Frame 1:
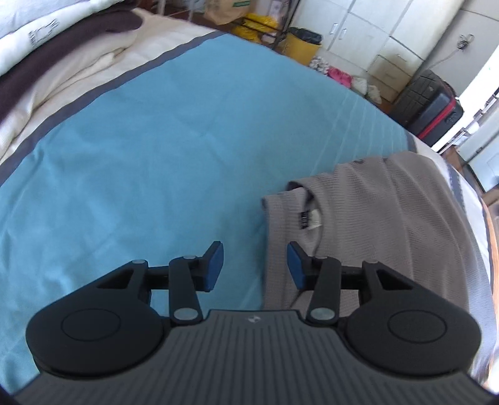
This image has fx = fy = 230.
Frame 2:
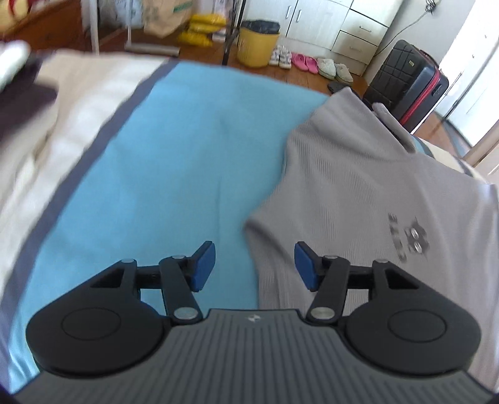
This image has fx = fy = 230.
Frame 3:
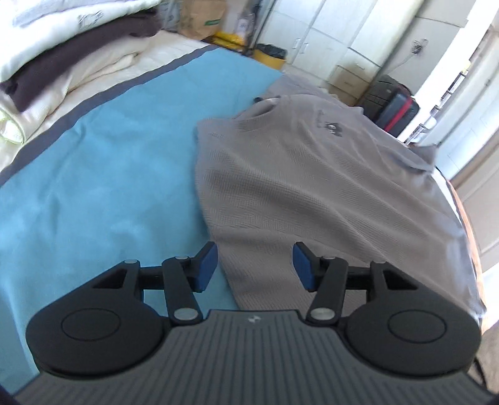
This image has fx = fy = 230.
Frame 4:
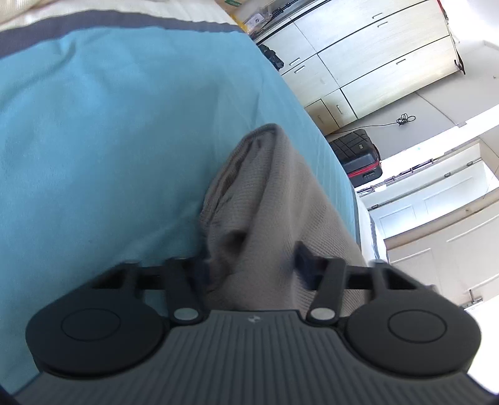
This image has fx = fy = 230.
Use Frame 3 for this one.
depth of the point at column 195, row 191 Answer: 0.237 meters
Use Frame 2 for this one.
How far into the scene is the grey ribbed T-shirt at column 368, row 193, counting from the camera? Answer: 0.261 meters
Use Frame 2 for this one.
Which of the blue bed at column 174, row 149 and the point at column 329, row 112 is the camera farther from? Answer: the point at column 329, row 112
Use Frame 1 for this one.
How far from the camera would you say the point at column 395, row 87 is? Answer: 1.439 meters
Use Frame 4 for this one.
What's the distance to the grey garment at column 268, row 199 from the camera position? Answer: 0.147 meters
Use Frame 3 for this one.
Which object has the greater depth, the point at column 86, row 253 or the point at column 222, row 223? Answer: the point at column 222, row 223
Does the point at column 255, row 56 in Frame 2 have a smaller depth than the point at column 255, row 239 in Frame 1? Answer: no
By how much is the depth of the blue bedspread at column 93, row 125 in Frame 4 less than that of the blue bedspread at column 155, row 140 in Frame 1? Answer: 0.121 meters
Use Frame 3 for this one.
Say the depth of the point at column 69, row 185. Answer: 0.191 meters
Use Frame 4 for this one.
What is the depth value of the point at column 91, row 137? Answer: 0.123 meters
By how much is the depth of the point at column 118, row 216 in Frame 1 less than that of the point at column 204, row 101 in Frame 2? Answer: 0.096 meters
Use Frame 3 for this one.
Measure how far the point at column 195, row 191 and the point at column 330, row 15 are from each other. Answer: 1.831 meters
